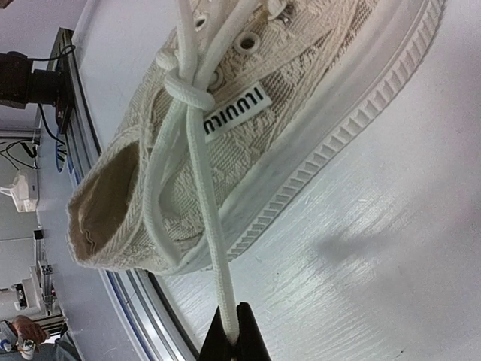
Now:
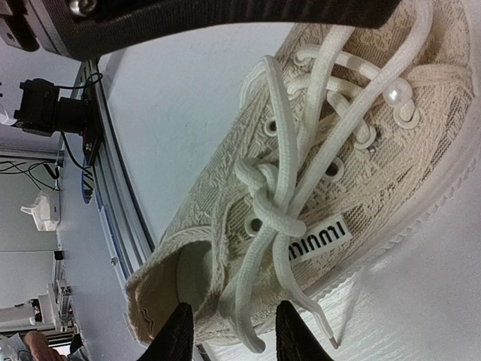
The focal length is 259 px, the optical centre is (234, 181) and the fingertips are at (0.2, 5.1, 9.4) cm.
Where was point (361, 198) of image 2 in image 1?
[278, 63]
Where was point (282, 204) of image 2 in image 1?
[187, 78]
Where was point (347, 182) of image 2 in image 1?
[263, 52]
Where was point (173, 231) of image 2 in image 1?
[113, 140]
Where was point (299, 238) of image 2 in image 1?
[216, 110]
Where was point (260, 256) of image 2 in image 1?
[173, 130]
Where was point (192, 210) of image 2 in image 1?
[128, 115]
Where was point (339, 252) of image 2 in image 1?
[264, 126]
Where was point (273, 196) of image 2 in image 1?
[179, 72]
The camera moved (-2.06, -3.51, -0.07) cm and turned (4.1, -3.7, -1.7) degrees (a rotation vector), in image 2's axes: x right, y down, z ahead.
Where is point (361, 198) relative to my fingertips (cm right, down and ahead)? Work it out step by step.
In image 1: (278, 63)
Lens distortion: too large to triangulate
Depth ≈ 7.5 cm
Right of the camera ≈ 3.9 cm
Down from the camera ≈ 0.5 cm
From the fingertips = (right, down, depth) - fingertips = (3.9, 0.5, 7.5) - (0.2, 5.1, 9.4) = (3.7, -4.6, -1.9) cm
Would the fingertips close on that exact spot? no
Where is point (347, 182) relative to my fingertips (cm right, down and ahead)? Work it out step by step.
In image 1: (263, 52)
Lens distortion: too large to triangulate
Depth ≈ 7.7 cm
Right of the camera ≈ 3.6 cm
Down from the camera ≈ 0.0 cm
From the fingertips = (right, down, depth) - fingertips = (3.6, 0.0, 7.7) - (0.2, 5.1, 9.4) = (3.4, -5.1, -1.7) cm
Would the fingertips close on that exact spot? no
